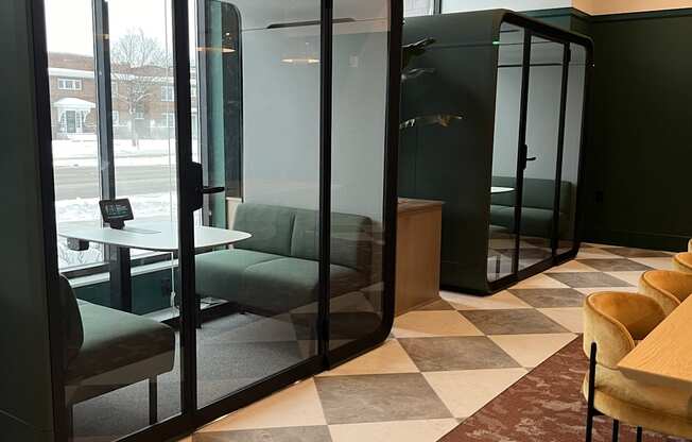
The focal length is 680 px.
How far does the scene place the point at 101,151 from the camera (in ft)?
8.75

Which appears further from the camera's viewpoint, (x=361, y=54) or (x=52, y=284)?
(x=361, y=54)

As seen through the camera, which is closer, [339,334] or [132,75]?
[132,75]

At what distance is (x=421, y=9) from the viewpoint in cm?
781

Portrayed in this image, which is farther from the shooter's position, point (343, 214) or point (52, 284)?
point (343, 214)

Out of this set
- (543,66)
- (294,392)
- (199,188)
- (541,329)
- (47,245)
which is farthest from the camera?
(543,66)

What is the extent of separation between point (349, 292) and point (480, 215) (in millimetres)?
1865

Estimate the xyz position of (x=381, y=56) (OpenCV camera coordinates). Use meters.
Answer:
(0.21, -0.98, 4.08)

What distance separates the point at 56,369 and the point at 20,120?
2.97ft

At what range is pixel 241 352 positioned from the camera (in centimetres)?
345

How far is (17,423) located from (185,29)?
1704 millimetres

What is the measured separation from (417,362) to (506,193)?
222 cm

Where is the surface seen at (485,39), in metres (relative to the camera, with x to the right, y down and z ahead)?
(1.10, -1.43, 5.38)

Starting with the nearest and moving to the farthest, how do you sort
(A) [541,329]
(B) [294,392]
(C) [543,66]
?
(B) [294,392] < (A) [541,329] < (C) [543,66]

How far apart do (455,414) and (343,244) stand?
1.15m

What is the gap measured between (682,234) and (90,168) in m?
7.00

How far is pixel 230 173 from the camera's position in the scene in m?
3.26

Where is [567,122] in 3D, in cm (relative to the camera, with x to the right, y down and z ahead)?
(222, -98, 684)

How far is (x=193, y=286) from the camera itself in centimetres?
304

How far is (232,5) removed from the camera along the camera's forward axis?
311 centimetres

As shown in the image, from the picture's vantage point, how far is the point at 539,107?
6.27 meters

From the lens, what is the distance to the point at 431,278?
5.42m

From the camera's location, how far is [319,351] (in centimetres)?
395
